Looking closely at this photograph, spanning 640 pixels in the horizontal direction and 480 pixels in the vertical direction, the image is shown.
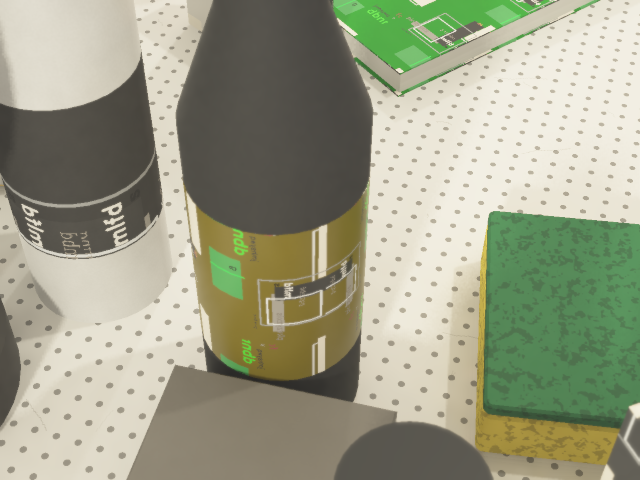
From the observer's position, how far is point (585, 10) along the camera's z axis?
0.592 m

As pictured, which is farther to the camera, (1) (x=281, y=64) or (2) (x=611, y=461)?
(1) (x=281, y=64)

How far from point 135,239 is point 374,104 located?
17.2 centimetres

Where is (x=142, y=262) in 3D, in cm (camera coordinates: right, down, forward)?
(-7.2, 0.9, 42.5)

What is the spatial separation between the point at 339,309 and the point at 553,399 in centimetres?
8.6

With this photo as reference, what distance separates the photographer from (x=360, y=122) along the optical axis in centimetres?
30.7

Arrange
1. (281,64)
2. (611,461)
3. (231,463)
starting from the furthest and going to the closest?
1. (231,463)
2. (281,64)
3. (611,461)

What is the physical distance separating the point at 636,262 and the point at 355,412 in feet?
0.460

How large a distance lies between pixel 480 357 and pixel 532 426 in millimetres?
40

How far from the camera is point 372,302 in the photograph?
0.446m

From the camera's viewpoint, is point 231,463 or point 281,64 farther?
point 231,463

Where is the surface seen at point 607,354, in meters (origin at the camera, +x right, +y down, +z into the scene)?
(0.106, 0.042, 0.389)

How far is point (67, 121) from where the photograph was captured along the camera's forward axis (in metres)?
0.358

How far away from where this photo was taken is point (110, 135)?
372 mm

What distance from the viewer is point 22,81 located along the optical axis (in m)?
0.345

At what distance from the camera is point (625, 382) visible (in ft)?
1.248

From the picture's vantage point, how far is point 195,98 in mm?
300

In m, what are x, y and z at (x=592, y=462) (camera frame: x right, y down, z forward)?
(0.101, 0.083, 0.391)

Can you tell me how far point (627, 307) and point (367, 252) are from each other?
11.7 centimetres

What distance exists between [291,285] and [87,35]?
105 mm

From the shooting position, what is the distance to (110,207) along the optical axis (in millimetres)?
394

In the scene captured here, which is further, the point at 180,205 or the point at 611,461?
the point at 180,205

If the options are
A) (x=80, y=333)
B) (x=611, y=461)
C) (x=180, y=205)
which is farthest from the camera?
(x=180, y=205)
